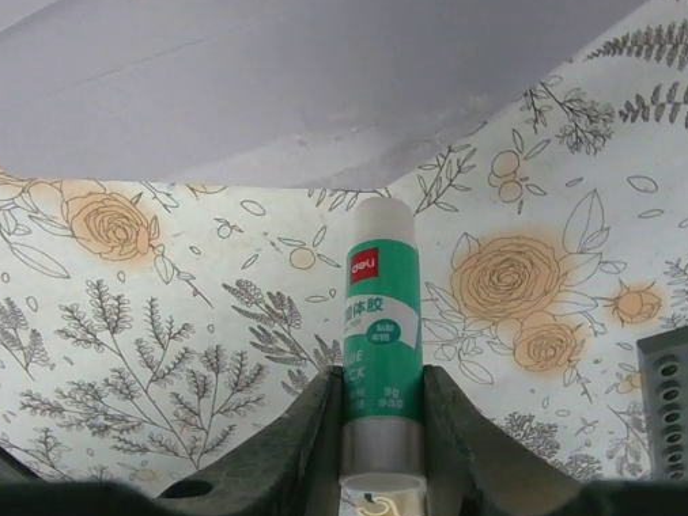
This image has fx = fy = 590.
Seen from the camera, the glue stick lies at a depth of 12.4 cm.
In reality, the glue stick is 1.8 cm wide.
The actual distance between the envelope at pixel (234,78) and the glue stick at pixel (382,441) is close to 11.4 cm.
